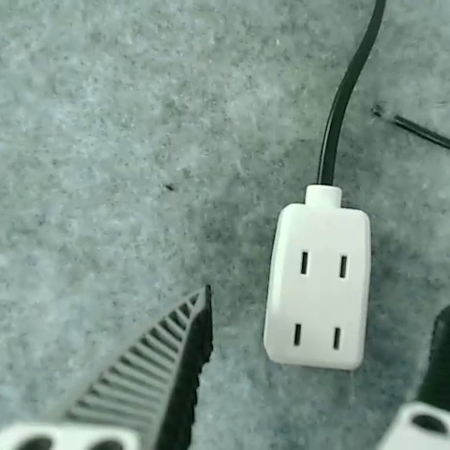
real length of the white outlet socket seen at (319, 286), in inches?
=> 2.1 in.
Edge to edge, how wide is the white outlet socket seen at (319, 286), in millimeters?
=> 29 mm.
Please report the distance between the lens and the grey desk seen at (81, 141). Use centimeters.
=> 15.1 cm.
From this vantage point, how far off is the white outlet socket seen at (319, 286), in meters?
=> 0.122 m.
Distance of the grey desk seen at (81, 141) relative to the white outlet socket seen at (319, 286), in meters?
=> 0.097 m.
